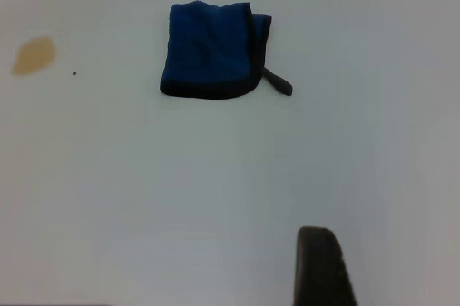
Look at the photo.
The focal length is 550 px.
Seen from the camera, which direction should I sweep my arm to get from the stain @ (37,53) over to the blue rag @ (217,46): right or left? Right
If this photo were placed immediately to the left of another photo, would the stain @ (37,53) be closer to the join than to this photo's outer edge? No
